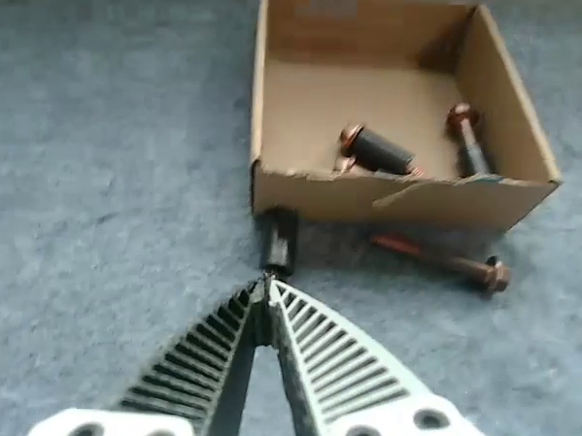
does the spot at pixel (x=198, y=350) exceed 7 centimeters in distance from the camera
Yep

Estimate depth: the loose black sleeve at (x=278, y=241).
22.6 centimeters

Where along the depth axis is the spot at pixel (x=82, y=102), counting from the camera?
28.9 centimeters

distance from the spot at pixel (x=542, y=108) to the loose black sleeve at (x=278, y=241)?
23.1 centimeters

